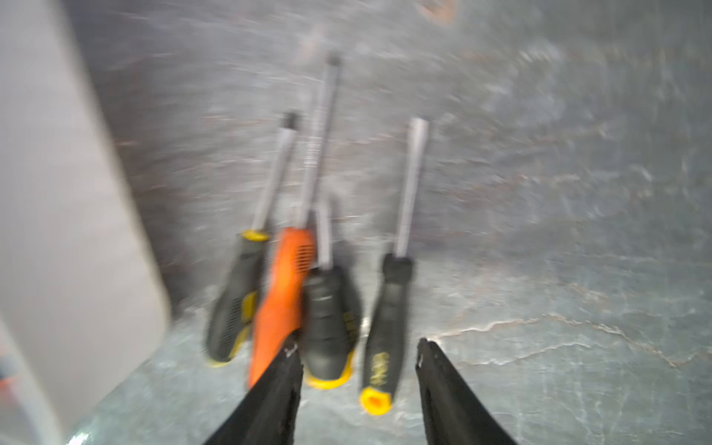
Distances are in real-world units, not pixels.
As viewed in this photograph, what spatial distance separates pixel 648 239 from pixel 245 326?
0.236 m

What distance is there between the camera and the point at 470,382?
157 mm

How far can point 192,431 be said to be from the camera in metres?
0.196

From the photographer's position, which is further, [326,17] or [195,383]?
[195,383]

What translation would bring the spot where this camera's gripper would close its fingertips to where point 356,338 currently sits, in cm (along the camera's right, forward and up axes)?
(-0.1, 5.8, -1.9)

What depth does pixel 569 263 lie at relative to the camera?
14.1cm

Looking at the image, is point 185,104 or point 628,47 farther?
point 185,104

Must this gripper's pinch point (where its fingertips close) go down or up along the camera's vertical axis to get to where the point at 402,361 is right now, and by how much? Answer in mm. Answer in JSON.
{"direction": "down", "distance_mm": 26}

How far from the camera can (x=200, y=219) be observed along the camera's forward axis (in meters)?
0.176

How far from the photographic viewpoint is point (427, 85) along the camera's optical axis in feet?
0.469

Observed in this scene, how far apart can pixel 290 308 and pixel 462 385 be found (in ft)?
0.337

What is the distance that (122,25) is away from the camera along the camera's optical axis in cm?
17.1

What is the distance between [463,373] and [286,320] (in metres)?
0.114

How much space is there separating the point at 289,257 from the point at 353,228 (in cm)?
4.3

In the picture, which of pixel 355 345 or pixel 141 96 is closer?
pixel 355 345

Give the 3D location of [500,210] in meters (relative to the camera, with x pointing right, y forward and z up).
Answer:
(0.083, 0.144, 0.003)

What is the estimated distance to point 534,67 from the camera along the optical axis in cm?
13.3

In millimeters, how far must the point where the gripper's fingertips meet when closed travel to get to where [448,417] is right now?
35

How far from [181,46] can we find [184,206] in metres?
0.099

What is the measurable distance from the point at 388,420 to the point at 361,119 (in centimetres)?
18.5

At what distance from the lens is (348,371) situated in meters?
0.143

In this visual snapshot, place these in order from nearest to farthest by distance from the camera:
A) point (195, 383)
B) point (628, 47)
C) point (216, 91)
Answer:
point (628, 47)
point (216, 91)
point (195, 383)

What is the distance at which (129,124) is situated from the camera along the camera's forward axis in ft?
0.582

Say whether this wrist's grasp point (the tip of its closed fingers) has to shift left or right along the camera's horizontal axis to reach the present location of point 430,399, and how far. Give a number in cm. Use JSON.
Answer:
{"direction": "right", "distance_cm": 2.5}

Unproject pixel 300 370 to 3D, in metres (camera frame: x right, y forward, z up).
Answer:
(-0.023, 0.104, -0.060)

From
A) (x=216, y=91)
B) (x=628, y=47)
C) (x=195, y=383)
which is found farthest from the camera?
(x=195, y=383)

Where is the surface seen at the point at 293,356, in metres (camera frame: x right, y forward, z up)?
(-0.024, 0.094, -0.049)
